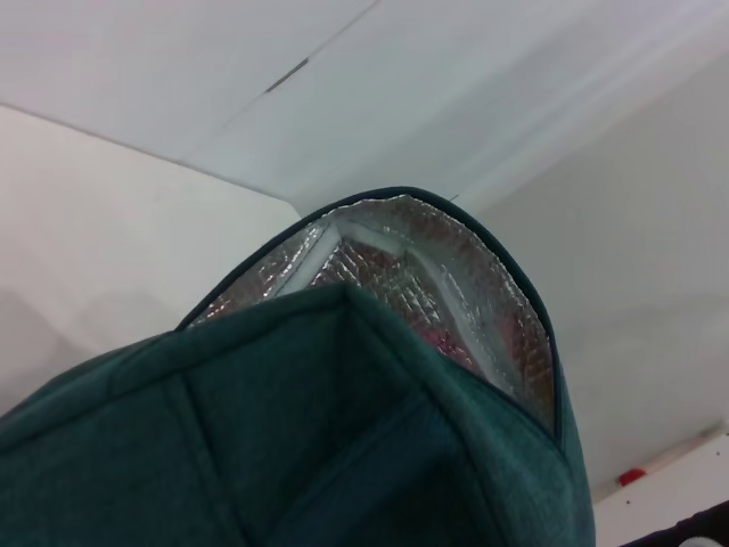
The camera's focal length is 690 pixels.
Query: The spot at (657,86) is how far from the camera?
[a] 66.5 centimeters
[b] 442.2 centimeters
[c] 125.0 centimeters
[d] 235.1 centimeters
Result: c
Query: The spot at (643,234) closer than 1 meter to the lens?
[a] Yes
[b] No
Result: b
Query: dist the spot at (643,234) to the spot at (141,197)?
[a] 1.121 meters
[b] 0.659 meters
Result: a
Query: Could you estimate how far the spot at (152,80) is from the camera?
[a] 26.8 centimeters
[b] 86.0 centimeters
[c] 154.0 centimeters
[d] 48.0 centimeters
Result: d
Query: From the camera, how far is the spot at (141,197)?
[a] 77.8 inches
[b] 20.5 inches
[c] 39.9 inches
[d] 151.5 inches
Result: b
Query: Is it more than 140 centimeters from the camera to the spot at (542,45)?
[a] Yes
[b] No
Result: b
